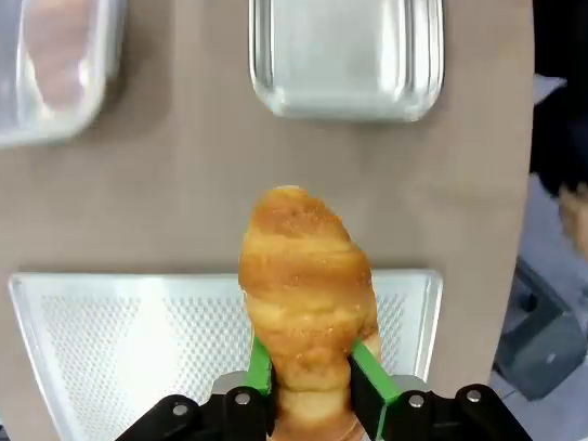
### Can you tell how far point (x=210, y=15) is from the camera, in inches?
The camera is 10.8in from point (x=210, y=15).

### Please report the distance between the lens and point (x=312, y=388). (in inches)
4.6in or so.

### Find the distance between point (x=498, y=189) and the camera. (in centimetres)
31.8cm from the camera.

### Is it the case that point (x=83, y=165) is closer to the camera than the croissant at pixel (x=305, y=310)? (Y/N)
N

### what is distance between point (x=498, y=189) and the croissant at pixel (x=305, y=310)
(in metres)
Best guess: 0.276m.

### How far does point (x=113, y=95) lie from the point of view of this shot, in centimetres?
Maybe 28.6cm.

